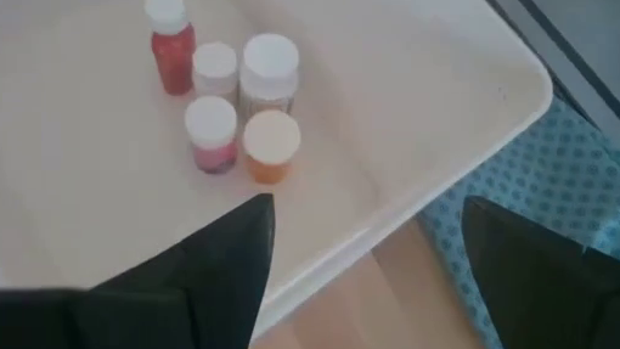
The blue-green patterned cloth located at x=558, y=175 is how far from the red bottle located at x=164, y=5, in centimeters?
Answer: Approximately 39 centimeters
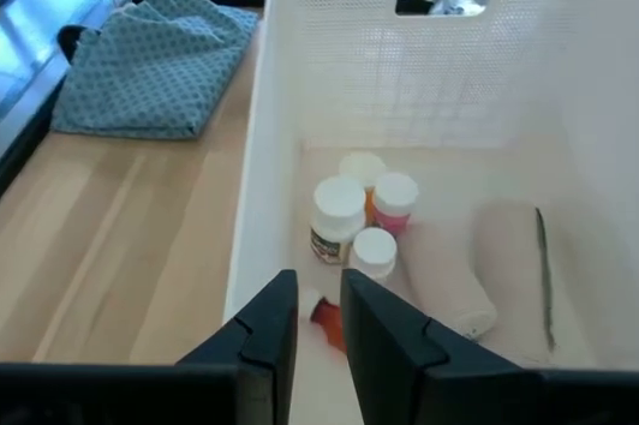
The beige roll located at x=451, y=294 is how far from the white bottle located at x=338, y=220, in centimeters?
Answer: Approximately 12 centimeters
